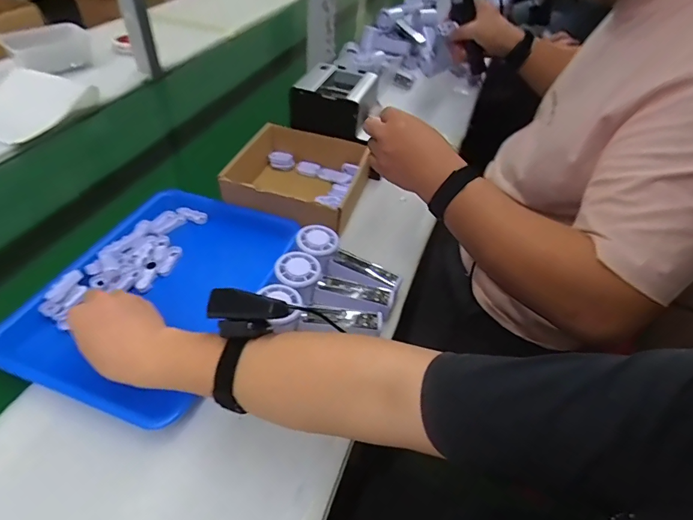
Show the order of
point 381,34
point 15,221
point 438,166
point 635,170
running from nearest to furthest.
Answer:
point 635,170
point 438,166
point 15,221
point 381,34

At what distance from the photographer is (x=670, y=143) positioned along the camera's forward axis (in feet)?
1.216

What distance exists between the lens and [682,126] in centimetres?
36.1

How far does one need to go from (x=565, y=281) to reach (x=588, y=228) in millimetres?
59

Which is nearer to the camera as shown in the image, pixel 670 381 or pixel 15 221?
pixel 670 381

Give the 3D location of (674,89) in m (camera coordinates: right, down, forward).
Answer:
(0.293, -0.153, 0.366)

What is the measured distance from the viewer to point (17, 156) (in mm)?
766

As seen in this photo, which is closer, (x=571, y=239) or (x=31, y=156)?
(x=571, y=239)

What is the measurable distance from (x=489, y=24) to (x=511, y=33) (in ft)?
0.216

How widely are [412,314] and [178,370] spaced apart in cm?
46.5

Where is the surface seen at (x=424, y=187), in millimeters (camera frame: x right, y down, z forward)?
(98, -91, 510)

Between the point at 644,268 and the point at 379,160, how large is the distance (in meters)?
0.315

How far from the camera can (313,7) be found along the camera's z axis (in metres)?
0.785

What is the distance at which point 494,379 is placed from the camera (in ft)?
0.931

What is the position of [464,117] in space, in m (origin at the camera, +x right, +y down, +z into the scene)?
(0.338, -0.409, 1.172)

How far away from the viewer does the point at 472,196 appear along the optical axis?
475mm

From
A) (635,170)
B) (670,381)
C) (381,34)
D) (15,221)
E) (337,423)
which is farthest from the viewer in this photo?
(381,34)

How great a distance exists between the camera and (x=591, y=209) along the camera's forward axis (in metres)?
0.416

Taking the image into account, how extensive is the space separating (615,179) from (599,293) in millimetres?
115

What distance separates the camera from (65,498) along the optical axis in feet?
1.203

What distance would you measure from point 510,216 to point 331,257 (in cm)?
23.4

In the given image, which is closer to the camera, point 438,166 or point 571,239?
point 571,239

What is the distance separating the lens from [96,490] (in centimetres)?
37.4
